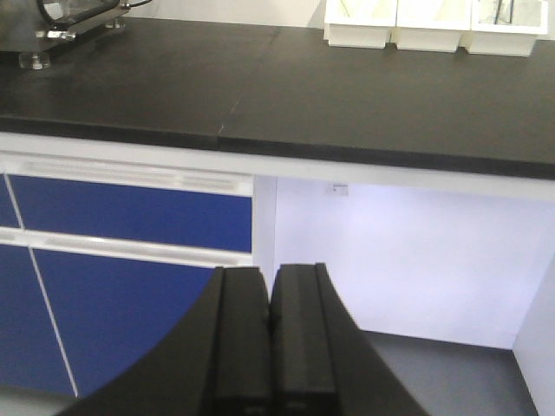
Operator: What is the range offset of the point at (x=446, y=55) behind the point at (x=288, y=81)? Reply in plain English.
Robot: How much farther the point at (x=446, y=55) is than the point at (x=288, y=81) from the camera: 7.5 inches.
Operator: Okay, the point at (x=111, y=338) versus the point at (x=497, y=250): which one's closer to the camera? Reply in plain English.
Robot: Comparing the point at (x=111, y=338) with the point at (x=497, y=250), the nearer to the camera is the point at (x=111, y=338).
Operator: Depth reading at the point at (x=62, y=216)? Reply in plain English.
Robot: The estimated depth of the point at (x=62, y=216) from the camera is 27.8 inches.
Operator: Could you estimate how far the point at (x=484, y=126) is from the camera? Reply in plain English.
Robot: From where the picture was taken, the point at (x=484, y=126) is about 24.4 inches away.
Operator: What is the depth value of the point at (x=201, y=136)? Reply in plain English.
Robot: Looking through the camera, the point at (x=201, y=136) is about 22.5 inches away.
Operator: Please compute the straight-line distance between the point at (x=62, y=216) and the point at (x=111, y=338). Reply in plain English.
Robot: The segment joining the point at (x=62, y=216) and the point at (x=111, y=338) has a length of 11.2 inches.
